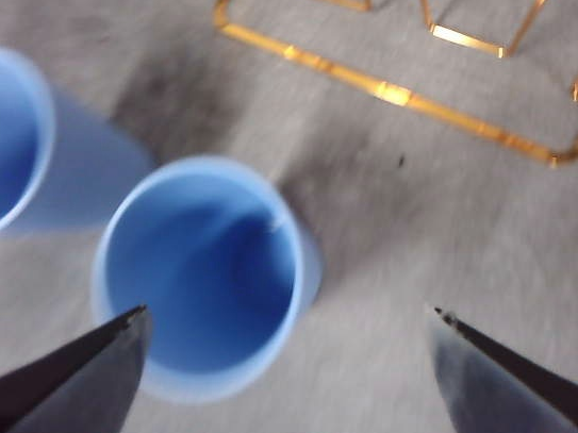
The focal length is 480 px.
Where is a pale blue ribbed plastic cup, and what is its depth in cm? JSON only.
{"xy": [204, 244], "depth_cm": 25.6}
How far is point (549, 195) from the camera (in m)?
0.251
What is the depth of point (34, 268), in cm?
32.3
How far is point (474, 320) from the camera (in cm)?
25.5
